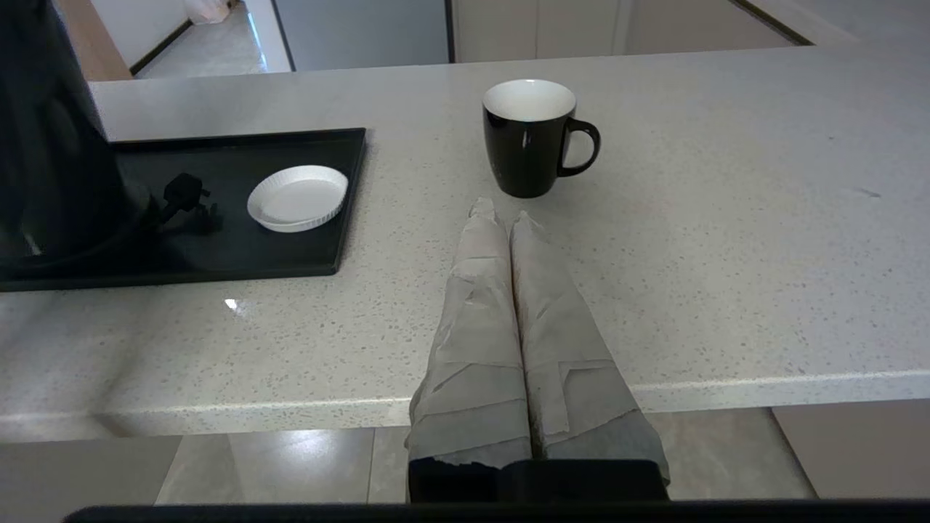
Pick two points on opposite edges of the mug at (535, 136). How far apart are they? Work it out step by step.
True span ≈ 11.0 cm
Opposite edges: (503, 82), (559, 177)
Apparent span = √((559 − 503)² + (177 − 82)²) = 110 px
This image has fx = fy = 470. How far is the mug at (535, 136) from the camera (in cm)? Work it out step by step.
Depth = focal length × true span / apparent span = 470 × 11.0 / 110 = 47.0 cm
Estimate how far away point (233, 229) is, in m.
0.46
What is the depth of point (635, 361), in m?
0.34
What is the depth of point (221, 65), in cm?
292.3
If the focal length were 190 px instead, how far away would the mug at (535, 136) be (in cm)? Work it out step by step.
Depth = focal length × true span / apparent span = 190 × 11.0 / 110 = 19.0 cm
